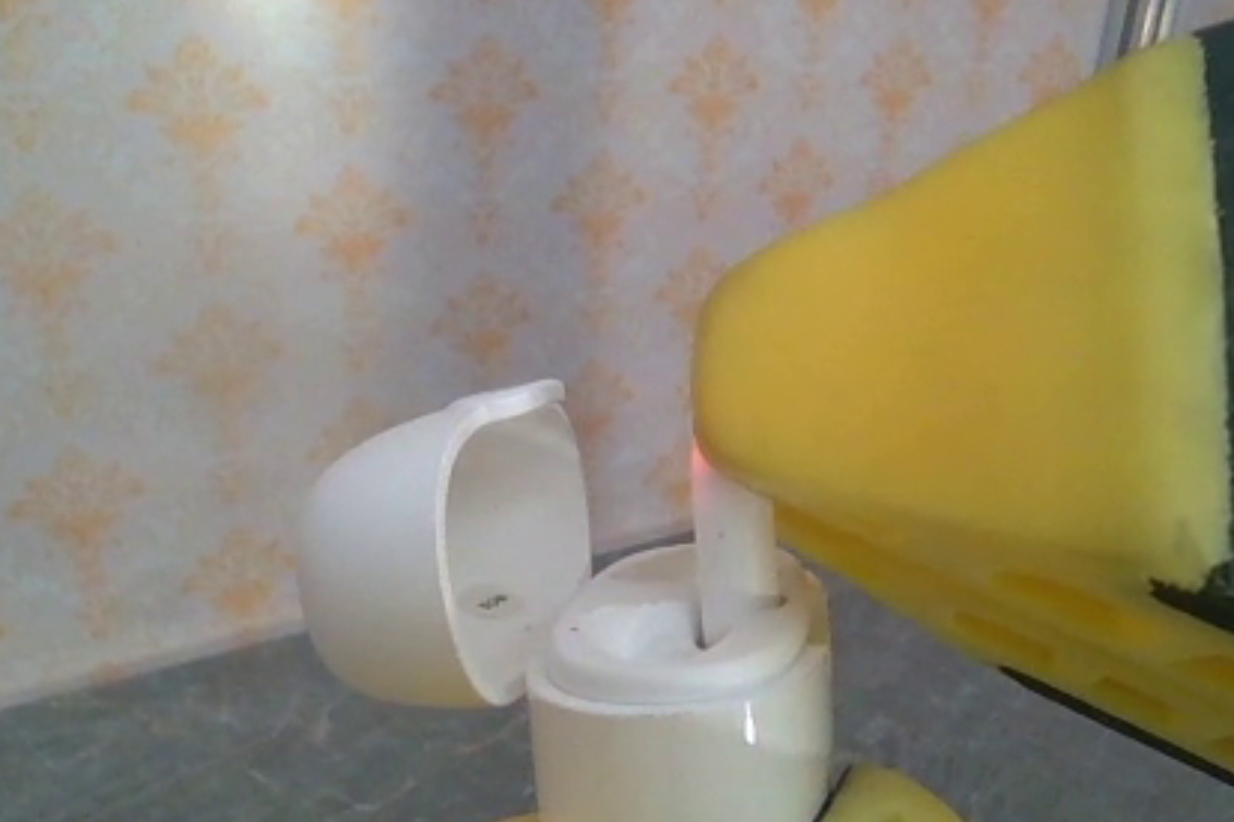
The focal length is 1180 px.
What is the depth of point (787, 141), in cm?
72.0
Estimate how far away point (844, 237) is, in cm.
8.2
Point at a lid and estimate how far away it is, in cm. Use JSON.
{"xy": [449, 614], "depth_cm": 7.4}
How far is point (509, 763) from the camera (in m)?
0.56
